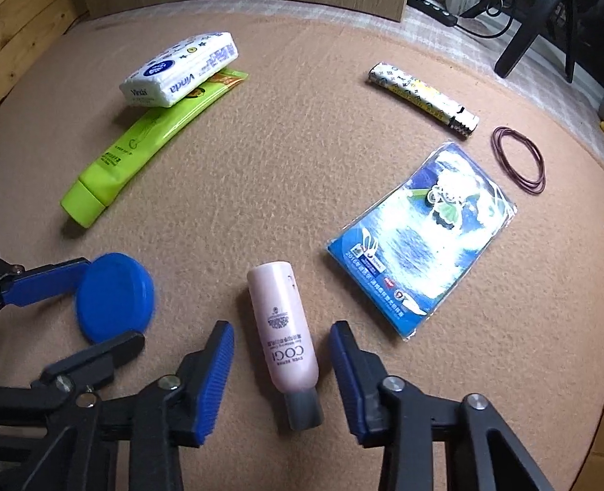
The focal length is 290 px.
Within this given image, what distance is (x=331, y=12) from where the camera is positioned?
0.751 ft

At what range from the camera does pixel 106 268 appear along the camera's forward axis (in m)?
0.127

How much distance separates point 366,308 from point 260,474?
9.8 centimetres

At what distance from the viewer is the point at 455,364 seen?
120 mm

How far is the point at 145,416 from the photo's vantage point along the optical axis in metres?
0.057

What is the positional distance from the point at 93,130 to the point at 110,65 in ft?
0.377

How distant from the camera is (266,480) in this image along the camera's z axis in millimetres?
104

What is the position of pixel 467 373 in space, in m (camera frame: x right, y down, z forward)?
(0.085, 0.063, 0.118)

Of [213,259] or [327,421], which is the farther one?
[213,259]

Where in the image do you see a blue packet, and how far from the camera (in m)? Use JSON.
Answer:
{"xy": [423, 239], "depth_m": 0.134}

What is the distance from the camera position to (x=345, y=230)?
143 millimetres

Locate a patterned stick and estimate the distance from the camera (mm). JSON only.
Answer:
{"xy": [421, 100], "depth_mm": 165}

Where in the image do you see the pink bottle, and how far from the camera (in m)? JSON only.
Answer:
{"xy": [284, 328], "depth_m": 0.111}

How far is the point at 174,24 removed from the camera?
0.237 meters

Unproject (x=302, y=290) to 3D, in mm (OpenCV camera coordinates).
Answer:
(0, 21, 135)

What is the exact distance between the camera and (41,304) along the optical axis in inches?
5.28

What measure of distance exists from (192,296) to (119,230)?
0.067 m

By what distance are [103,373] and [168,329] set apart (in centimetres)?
4.3

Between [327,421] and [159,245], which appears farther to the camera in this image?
[159,245]

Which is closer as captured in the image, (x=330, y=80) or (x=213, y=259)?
(x=213, y=259)
